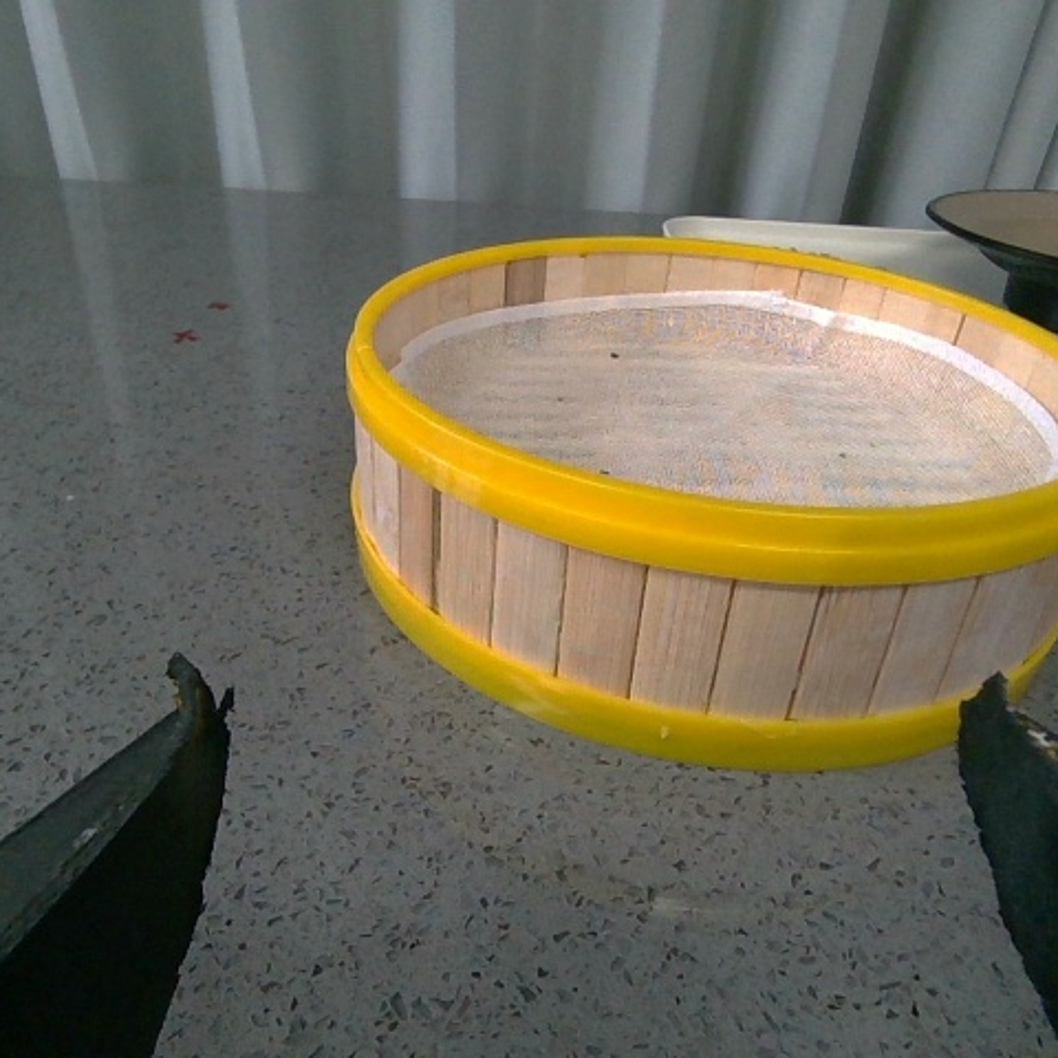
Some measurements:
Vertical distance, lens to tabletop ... 0.149 m
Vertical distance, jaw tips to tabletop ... 0.078 m
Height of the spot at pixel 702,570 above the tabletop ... 0.054 m
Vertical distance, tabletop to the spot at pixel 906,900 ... 0.000 m
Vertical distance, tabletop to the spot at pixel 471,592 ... 0.029 m
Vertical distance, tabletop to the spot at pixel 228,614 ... 0.000 m
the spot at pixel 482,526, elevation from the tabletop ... 0.048 m
